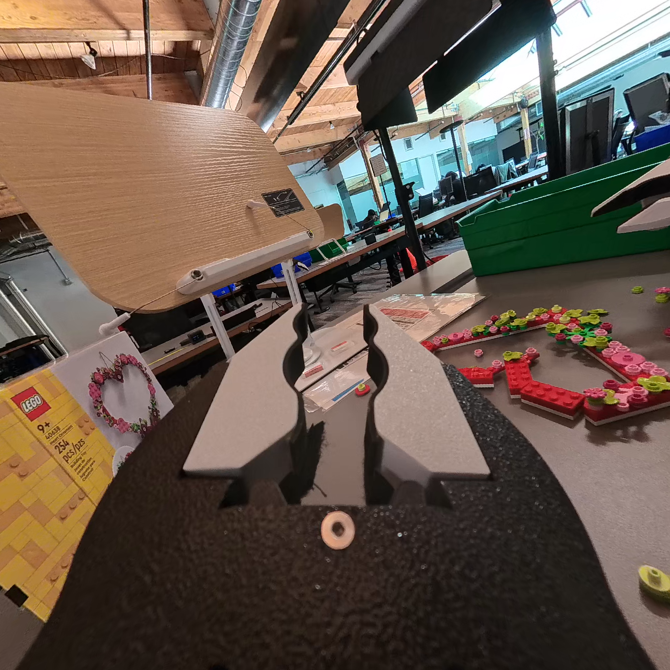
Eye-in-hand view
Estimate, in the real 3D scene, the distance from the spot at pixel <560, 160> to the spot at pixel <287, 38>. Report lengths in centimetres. About 280.6 centimetres, straight-line.
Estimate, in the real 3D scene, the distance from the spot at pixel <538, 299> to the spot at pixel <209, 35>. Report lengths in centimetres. About 406.0 centimetres, straight-line.
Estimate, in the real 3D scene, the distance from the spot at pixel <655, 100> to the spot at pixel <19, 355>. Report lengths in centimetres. About 740.5 centimetres, straight-line.
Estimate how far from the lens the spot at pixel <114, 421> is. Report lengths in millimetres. Its depth is about 268 millimetres.
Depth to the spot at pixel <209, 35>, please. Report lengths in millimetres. Somewhere near 2761 millimetres.
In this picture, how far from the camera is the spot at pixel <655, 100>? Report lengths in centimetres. I'd say 176.5 centimetres.
